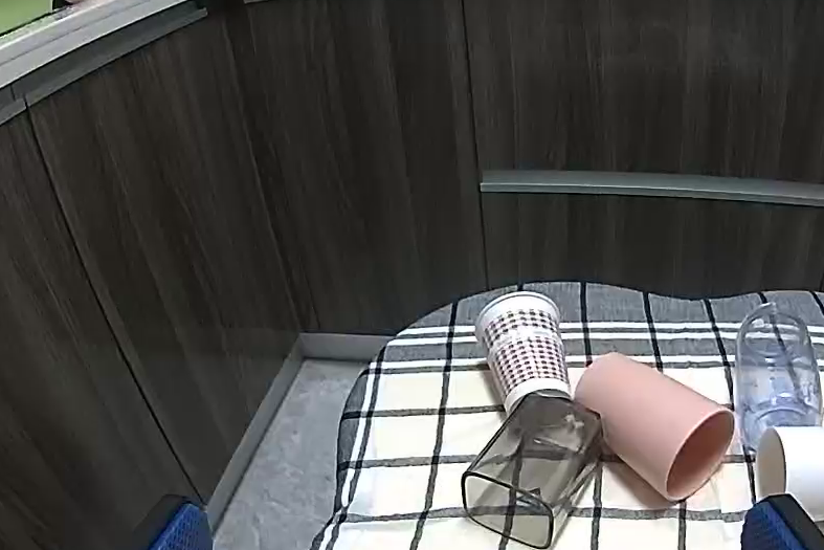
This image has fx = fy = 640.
**Sweeping your eyes left to right across the picture, which one do you see second, the white cup at (811, 465) or the pink cup at (667, 432)?**
the white cup

**Dragging a cursor across the photo from the left edge to the right edge, which would it pass first, the white cup at (811, 465) or the pink cup at (667, 432)?**
the pink cup

